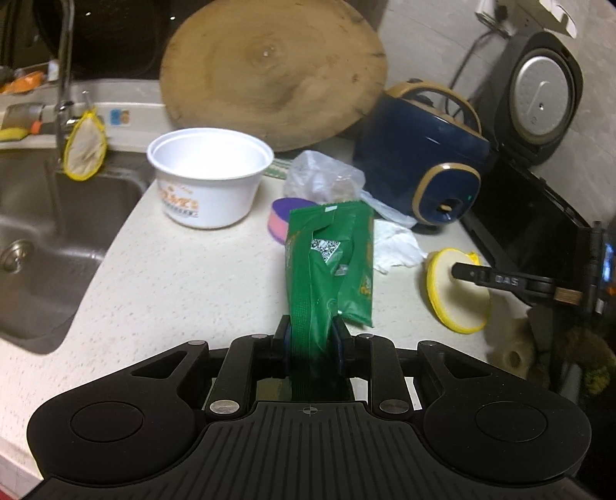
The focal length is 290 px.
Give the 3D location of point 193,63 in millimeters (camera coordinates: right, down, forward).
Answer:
(-202, -332, 395)

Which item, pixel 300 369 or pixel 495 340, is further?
pixel 495 340

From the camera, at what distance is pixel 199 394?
76 mm

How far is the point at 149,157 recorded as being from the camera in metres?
0.254

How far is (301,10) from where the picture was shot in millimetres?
364

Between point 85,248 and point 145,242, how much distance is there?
0.330 metres

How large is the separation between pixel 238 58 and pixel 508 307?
0.599m

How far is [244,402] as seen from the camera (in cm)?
6.2

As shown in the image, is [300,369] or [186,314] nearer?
[300,369]

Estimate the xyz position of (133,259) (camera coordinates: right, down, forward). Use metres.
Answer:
(-0.178, 0.006, 0.254)

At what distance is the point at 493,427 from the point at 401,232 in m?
0.385

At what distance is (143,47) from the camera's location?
0.369 meters

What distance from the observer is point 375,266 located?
34.6 centimetres

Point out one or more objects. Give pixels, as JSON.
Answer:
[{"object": "steel sink", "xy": [35, 239]}]

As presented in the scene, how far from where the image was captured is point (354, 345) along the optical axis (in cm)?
10.5

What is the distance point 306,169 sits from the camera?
37.2 centimetres

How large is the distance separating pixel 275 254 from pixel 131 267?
0.157 metres

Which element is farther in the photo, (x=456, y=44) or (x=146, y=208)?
(x=456, y=44)
